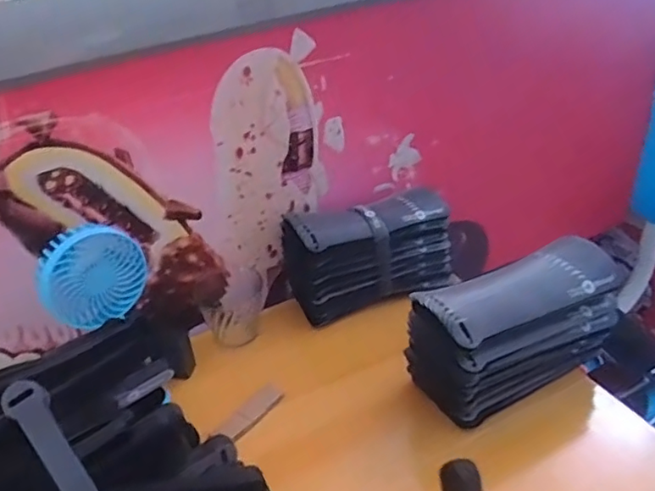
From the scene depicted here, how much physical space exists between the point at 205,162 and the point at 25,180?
0.200 meters

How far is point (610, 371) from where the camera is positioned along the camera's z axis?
770 millimetres

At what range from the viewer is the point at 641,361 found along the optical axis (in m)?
0.821

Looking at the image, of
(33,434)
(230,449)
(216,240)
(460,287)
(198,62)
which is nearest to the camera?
(33,434)

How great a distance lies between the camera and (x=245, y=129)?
0.703 meters

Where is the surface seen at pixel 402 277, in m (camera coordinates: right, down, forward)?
(0.100, 0.043, 0.781)

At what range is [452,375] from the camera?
0.559m

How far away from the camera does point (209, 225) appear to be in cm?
72.8

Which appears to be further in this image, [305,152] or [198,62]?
[305,152]

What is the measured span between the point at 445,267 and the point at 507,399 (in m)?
0.241

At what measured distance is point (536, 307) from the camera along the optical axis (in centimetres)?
57.2

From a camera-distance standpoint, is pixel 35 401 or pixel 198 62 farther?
pixel 198 62

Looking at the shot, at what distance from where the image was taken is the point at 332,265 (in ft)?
2.350

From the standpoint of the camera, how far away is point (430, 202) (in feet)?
2.548

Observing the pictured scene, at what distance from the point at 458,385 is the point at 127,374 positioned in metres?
0.315

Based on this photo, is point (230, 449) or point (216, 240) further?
point (216, 240)

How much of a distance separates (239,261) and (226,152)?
15.1 cm

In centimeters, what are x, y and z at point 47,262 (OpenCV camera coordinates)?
(-26.7, 1.6, 53.3)

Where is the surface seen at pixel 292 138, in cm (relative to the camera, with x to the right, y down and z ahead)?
(-4.5, -13.9, 74.2)

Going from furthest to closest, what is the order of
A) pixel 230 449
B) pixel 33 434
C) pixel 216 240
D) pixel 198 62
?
1. pixel 216 240
2. pixel 198 62
3. pixel 230 449
4. pixel 33 434

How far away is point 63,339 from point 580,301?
0.577m

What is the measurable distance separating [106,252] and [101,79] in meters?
0.190

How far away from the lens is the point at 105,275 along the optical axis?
22.62 inches
